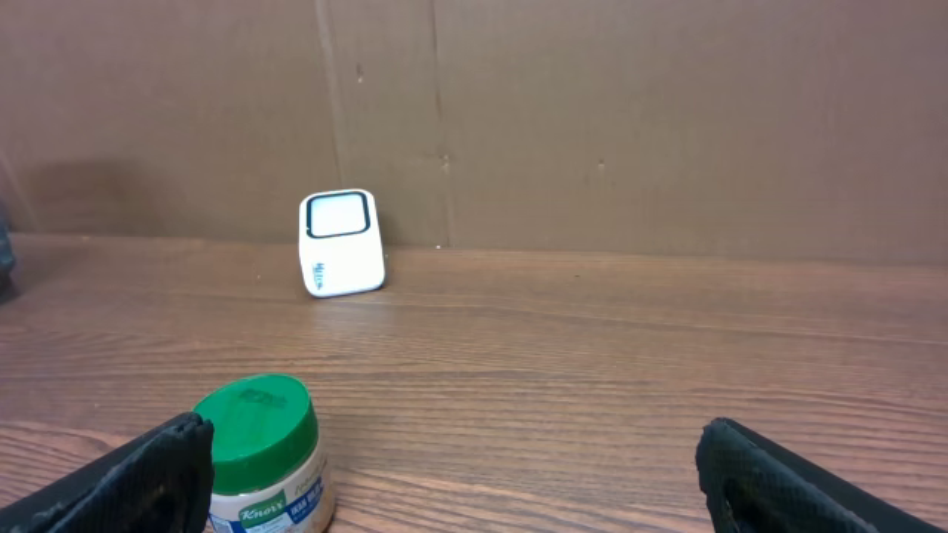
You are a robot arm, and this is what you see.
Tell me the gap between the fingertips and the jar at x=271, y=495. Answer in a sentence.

The distance from the fingertips to the jar at x=271, y=495 is 19.5 centimeters.

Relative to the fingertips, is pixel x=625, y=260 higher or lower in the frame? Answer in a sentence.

Pixel x=625, y=260 is higher in the frame.

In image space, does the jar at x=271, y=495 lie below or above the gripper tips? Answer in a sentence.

The jar at x=271, y=495 appears below the gripper tips in the shot.

